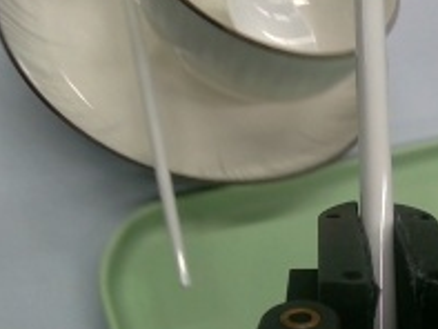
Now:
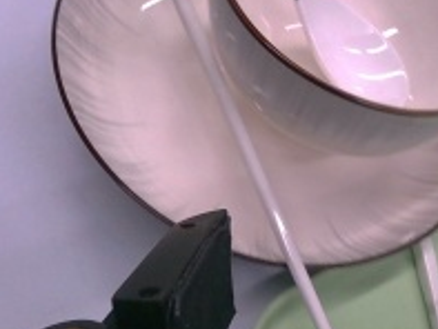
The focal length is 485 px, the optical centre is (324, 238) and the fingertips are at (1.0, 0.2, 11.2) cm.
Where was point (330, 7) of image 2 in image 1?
out of view
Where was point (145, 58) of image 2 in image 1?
out of view
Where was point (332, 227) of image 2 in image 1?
[219, 159]
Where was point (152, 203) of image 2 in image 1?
[57, 105]
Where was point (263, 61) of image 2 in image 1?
[170, 3]
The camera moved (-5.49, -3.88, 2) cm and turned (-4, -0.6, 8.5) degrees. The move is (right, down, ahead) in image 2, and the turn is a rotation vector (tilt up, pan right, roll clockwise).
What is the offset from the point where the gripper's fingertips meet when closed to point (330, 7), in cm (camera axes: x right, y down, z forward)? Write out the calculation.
In image 1: out of view, so can't triangulate
Depth by eye ≈ 19.7 cm
Right of the camera = (x − centre x) × depth ÷ focal length = (330 − 324) × 19.7 ÷ 485 = 0.2 cm
Down from the camera = (y − centre y) × depth ÷ focal length = (7 − 238) × 19.7 ÷ 485 = -9.4 cm
From the fingertips = (right, down, depth) − fingertips = (0.2, -9.4, 19.7) − (1.0, 0.2, 11.2) = (-0.8, -9.6, 8.5) cm
Would the fingertips close on that exact spot? no
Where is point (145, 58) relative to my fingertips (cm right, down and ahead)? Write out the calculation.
In image 1: out of view, so can't triangulate
Depth by eye ≈ 20.3 cm
Right of the camera = (x − centre x) × depth ÷ focal length = (145 − 324) × 20.3 ÷ 485 = -7.5 cm
Down from the camera = (y − centre y) × depth ÷ focal length = (58 − 238) × 20.3 ÷ 485 = -7.5 cm
From the fingertips = (right, down, depth) − fingertips = (-7.5, -7.5, 20.3) − (1.0, 0.2, 11.2) = (-8.5, -7.7, 9.1) cm
Would the fingertips close on that exact spot? no
